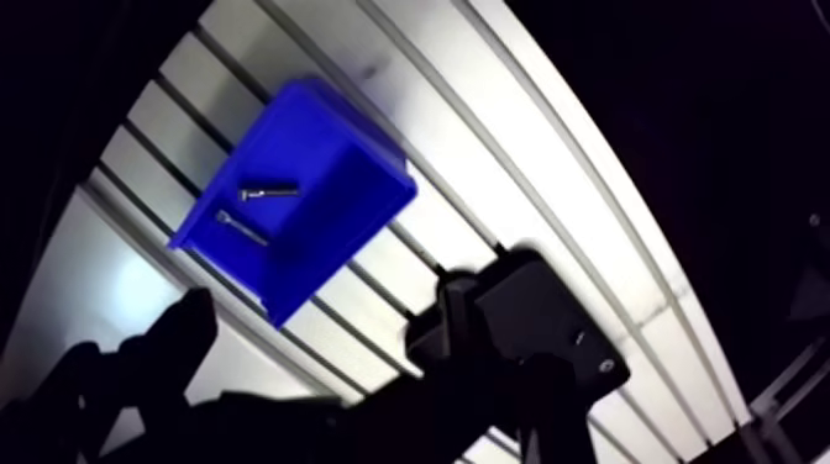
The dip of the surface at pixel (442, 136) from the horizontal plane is 0°.
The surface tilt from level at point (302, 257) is 76°.
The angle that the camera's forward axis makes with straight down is 27°.
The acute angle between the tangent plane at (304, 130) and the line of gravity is 88°.
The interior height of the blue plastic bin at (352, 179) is 72mm.
